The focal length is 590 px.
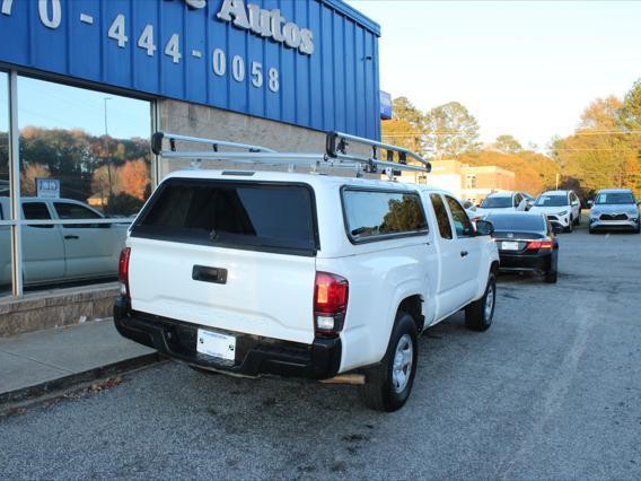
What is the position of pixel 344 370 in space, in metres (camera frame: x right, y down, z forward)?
(0.16, 0.87, 3.95)

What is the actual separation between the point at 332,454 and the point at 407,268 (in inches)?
63.3

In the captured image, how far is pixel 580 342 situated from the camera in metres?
7.07

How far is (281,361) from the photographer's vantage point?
3840 millimetres

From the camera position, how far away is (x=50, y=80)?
23.9 feet

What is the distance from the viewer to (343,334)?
3872 mm

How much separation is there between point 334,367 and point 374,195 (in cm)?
158

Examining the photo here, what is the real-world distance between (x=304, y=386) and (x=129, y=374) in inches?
66.4

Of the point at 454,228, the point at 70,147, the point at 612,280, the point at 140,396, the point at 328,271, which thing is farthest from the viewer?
the point at 612,280

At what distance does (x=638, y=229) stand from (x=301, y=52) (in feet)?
62.6

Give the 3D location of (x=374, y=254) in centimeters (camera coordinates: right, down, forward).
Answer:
(39, 10, 432)

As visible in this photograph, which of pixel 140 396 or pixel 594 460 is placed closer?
pixel 594 460

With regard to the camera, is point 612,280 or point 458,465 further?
point 612,280

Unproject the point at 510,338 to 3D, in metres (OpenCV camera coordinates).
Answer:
(2.35, 1.21, 7.31)

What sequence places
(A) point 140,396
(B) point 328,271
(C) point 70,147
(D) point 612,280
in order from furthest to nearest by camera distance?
(D) point 612,280, (C) point 70,147, (A) point 140,396, (B) point 328,271

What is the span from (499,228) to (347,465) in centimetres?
889

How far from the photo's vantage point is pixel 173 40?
8593mm

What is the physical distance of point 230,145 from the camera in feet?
21.3

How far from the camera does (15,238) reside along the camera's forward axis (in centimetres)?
681

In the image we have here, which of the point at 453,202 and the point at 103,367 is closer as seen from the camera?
the point at 103,367

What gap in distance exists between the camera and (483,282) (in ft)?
24.0

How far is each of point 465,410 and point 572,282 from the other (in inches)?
321

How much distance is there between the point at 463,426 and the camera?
4.46 m
